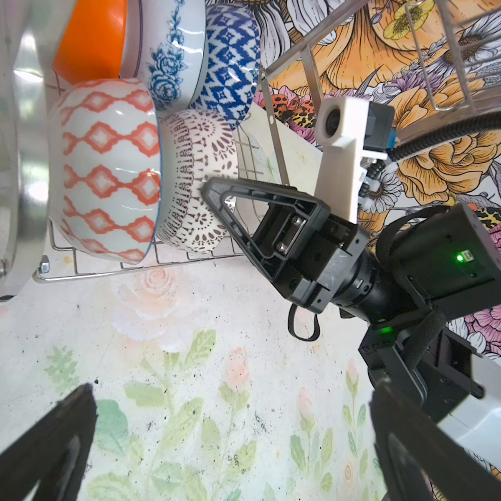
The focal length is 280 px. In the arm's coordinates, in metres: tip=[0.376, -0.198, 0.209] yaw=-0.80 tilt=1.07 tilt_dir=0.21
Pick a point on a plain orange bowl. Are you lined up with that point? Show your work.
Plain orange bowl: at (90, 49)
Going straight down, the gripper lands at: (59, 379)
Gap right in the picture ~ -0.051 m (measured parallel to the ground, though from here the point appears right of the landing spot)
Gap up in the picture ~ 0.189 m
Picture right, in the arm's axes = (cos(yaw), sin(yaw)) = (cos(-0.80), sin(-0.80)) = (0.697, -0.717)
Picture up, in the arm's axes = (-sin(yaw), cos(yaw)) = (0.717, 0.697)
Move = gap right * picture right + gap up * picture up = -0.051 * (0.697, -0.717) + 0.189 * (0.717, 0.697) = (0.100, 0.168) m
Target = tip + move = (0.376, -0.198) + (0.100, 0.168) = (0.476, -0.030) m
Length of the move = sqrt(0.100**2 + 0.168**2) = 0.196 m
Lined up (within 0.02 m)? 0.196 >= 0.02, so no
